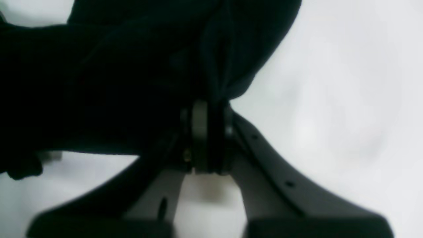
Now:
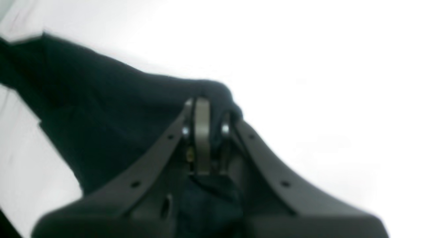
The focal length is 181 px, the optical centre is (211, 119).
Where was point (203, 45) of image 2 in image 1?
out of view
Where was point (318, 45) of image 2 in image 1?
out of view
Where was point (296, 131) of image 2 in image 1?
out of view
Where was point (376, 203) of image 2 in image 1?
out of view
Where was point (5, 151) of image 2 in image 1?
out of view
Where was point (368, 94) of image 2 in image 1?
out of view
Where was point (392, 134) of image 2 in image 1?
out of view
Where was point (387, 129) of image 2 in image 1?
out of view
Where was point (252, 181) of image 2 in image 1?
on the gripper
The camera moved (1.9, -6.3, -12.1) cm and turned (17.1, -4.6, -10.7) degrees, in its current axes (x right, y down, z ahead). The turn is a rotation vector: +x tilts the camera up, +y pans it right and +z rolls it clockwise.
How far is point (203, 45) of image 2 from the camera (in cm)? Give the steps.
Same point in image 1: out of view, so can't triangulate
Depth by eye ≈ 35.3 cm
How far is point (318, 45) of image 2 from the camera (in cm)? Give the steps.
Same point in image 1: out of view, so can't triangulate
Depth by eye ≈ 30.5 cm
